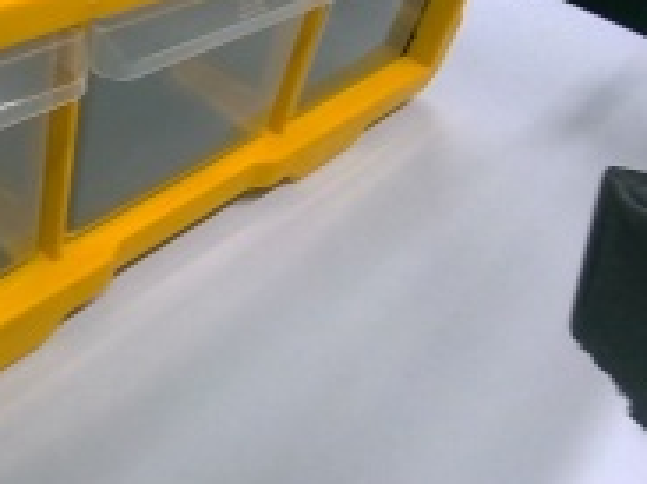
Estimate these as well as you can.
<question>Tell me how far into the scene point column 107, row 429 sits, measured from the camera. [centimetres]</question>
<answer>I'd estimate 22.2 centimetres.</answer>
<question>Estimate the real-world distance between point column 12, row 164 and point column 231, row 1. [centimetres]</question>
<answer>~7.9 centimetres</answer>
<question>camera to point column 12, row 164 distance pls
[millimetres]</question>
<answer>Approximately 194 millimetres.</answer>
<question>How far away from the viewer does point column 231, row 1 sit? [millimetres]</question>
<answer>Looks like 222 millimetres.</answer>
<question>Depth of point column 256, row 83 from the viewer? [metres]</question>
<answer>Close to 0.286 metres.</answer>
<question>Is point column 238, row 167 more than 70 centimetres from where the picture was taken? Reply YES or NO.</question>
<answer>NO</answer>
